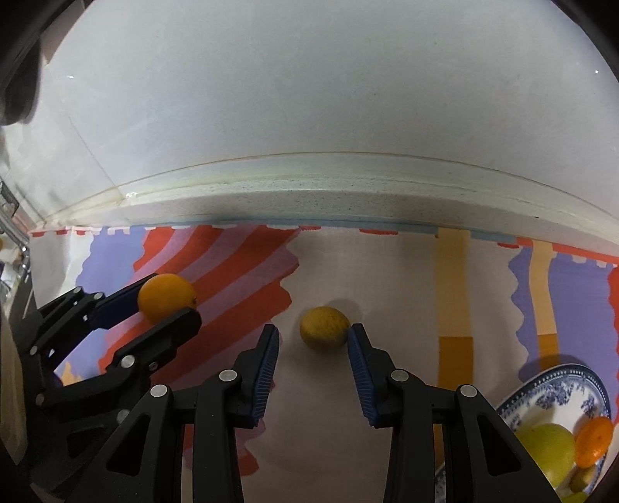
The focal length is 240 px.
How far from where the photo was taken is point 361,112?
0.11 m

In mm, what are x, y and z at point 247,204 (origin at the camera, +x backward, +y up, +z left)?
(-166, 46, 48)

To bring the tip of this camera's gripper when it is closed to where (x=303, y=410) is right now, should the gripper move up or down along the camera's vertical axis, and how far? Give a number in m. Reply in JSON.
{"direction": "down", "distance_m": 0.045}

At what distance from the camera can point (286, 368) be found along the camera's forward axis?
13.2 centimetres

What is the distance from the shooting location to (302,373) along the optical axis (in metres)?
0.13

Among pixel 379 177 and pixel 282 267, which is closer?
pixel 379 177

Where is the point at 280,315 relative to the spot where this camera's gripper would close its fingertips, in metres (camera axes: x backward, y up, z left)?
(-0.021, 0.005, 0.022)

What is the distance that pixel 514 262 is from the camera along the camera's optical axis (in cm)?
13.3

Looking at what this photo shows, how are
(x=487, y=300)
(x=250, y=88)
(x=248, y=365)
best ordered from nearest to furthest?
(x=248, y=365)
(x=250, y=88)
(x=487, y=300)

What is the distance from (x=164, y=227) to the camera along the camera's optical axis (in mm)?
205

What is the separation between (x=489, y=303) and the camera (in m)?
0.13

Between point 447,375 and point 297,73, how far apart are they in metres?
0.19

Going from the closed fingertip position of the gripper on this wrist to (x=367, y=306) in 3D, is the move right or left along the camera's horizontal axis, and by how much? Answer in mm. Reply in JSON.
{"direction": "right", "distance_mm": 33}

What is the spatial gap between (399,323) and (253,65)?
0.17m

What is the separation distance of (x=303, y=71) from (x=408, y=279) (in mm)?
137

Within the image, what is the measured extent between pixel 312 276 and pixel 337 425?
96mm

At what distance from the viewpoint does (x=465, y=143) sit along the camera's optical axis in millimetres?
105

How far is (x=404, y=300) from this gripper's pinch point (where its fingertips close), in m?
0.06

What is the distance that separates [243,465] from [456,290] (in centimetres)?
17.4

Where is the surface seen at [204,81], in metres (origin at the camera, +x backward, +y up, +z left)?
(-0.097, 0.108, 0.063)

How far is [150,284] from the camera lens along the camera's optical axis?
0.369 ft

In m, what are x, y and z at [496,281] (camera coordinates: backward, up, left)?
(-0.133, -0.011, -0.131)

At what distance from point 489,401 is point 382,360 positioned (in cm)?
9.2

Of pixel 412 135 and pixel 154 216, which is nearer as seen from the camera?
pixel 412 135

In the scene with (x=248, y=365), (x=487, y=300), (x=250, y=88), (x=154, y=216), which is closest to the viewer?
(x=248, y=365)

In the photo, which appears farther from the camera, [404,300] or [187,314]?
[404,300]

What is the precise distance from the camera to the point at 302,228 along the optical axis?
170mm
